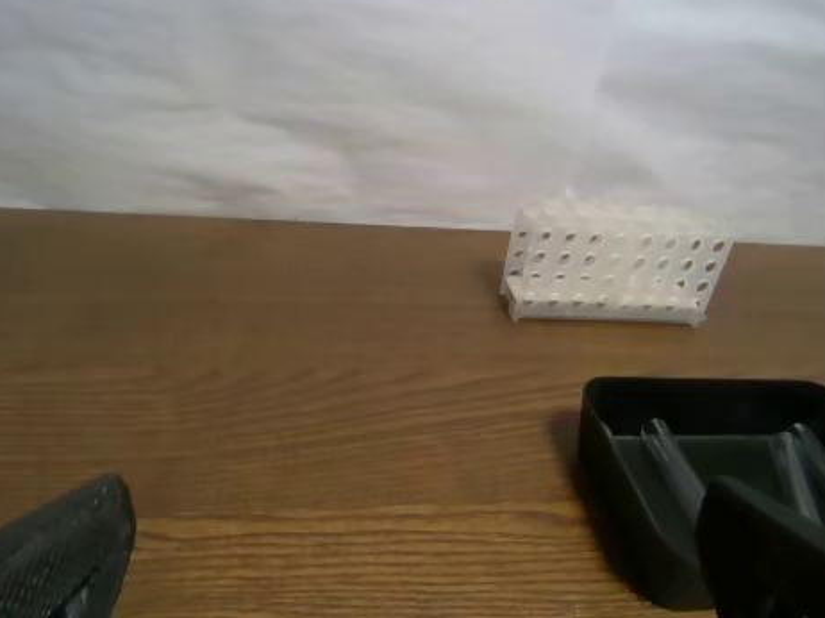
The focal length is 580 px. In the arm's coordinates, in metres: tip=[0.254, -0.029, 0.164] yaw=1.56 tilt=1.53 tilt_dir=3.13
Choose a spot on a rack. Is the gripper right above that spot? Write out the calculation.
Rack: pixel (613, 267)
Where the gripper would land: below the image
Gap right in the image ~ 0.173 m
Gap up in the image ~ 0.377 m
Image right, in the arm's axes = (cos(yaw), sin(yaw)) = (cos(1.56), sin(1.56)) = (0.011, 1.000)
Image up, in the arm's axes = (-sin(yaw), cos(yaw)) = (-1.000, 0.011)
Move = gap right * image right + gap up * image up = 0.173 * (0.011, 1.000) + 0.377 * (-1.000, 0.011) = (-0.375, 0.177) m
Goal = tip + move = (0.254, -0.029) + (-0.375, 0.177) = (-0.121, 0.148) m
Length of the move = sqrt((-0.375)**2 + 0.177**2) = 0.415 m
Lined up (within 0.02 m)? 0.415 >= 0.02, so no
